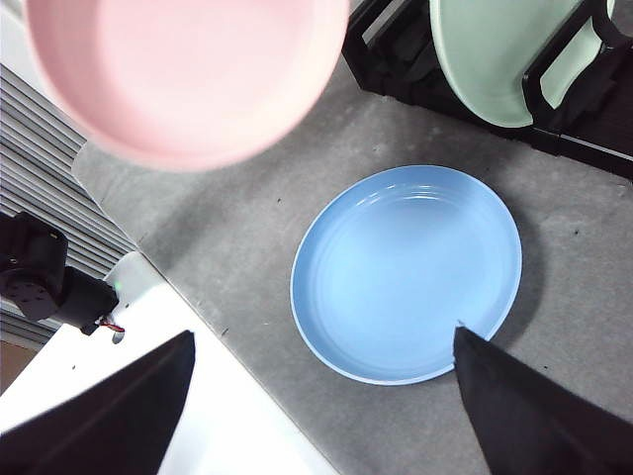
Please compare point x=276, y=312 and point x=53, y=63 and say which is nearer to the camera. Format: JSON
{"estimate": "point x=53, y=63"}
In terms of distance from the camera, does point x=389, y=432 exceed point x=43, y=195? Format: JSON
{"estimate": false}
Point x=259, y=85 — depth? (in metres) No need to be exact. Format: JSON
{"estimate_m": 0.31}
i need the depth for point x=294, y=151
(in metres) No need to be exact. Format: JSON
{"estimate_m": 0.54}
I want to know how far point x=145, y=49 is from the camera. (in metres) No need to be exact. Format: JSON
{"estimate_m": 0.31}
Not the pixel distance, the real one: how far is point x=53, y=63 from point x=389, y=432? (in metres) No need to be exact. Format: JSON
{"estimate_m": 0.34}
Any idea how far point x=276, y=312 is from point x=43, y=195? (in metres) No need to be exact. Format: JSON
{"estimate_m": 1.30}
